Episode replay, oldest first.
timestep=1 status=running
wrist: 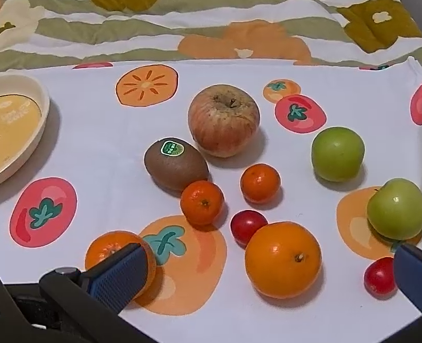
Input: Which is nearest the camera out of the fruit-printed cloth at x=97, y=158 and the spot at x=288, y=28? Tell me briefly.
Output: The fruit-printed cloth at x=97, y=158 is the nearer one.
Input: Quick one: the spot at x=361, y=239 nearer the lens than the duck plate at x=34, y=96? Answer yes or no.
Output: yes
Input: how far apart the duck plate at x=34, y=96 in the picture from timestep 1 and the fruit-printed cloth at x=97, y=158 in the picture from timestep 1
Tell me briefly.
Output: Somewhere around 0.143 metres.
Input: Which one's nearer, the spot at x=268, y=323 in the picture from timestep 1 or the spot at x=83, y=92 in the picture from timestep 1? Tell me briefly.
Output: The spot at x=268, y=323 in the picture from timestep 1 sits closer.
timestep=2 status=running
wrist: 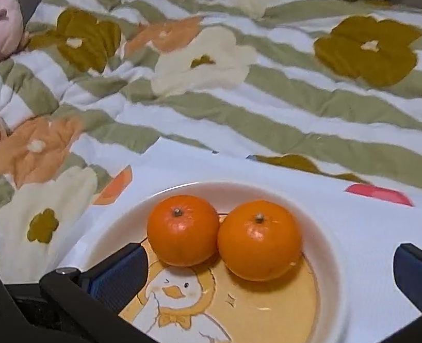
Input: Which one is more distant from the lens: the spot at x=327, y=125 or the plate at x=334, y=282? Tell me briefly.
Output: Farther: the spot at x=327, y=125
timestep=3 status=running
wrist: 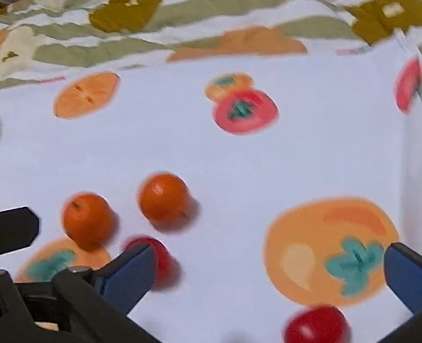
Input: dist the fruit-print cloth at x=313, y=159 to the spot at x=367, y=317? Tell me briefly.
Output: Roughly 0.134 metres in a straight line.
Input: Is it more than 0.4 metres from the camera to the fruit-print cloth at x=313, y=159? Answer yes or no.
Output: no
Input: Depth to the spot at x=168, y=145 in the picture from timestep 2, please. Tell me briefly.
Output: The depth is 0.443 metres.
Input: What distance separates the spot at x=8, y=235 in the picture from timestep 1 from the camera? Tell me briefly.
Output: It's about 0.354 metres away.
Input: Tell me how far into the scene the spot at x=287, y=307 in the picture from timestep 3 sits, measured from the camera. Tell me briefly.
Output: Somewhere near 0.218 metres.
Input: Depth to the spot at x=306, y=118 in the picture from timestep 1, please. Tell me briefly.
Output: Approximately 0.428 metres.
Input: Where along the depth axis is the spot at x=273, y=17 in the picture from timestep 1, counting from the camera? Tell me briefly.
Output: It's roughly 0.851 metres from the lens.
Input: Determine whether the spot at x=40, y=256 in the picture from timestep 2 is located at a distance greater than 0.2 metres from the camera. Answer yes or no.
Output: yes
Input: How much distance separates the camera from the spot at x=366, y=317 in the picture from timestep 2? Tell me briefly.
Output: Depth: 0.250 metres.
